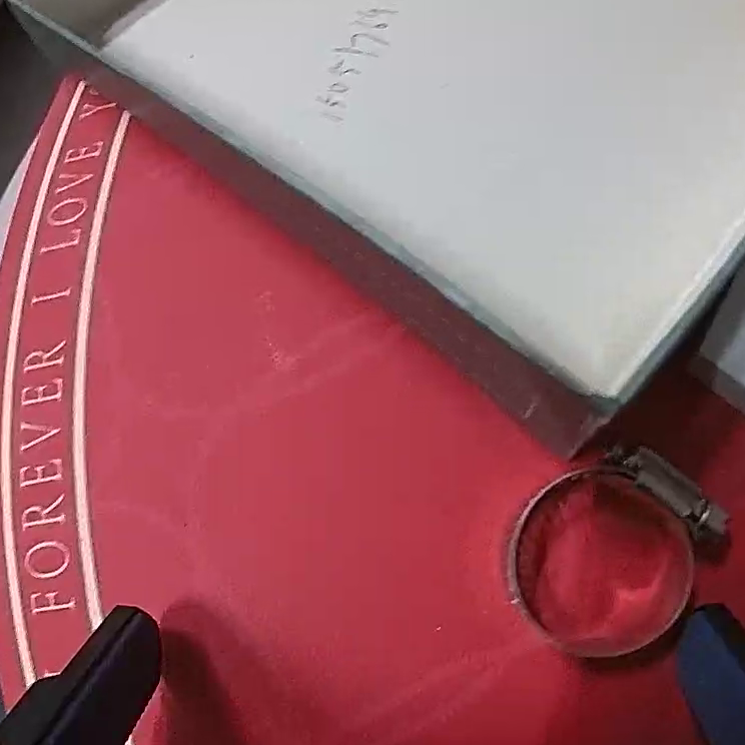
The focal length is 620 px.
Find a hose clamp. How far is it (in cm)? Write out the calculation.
Pixel: (600, 556)
Edge pixels: (537, 628), (687, 478)
Size in pixels = √((687 - 537)² + (628 - 478)²) = 212 px
Physical size ≈ 4.1 cm
Distance from the camera = focal length · physical size / size in pixels = 620 · 4.1 / 212 = 12.0 cm
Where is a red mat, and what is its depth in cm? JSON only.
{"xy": [332, 516], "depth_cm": 11.9}
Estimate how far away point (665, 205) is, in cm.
12.7
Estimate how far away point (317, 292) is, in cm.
12.9
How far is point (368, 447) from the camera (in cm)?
12.2
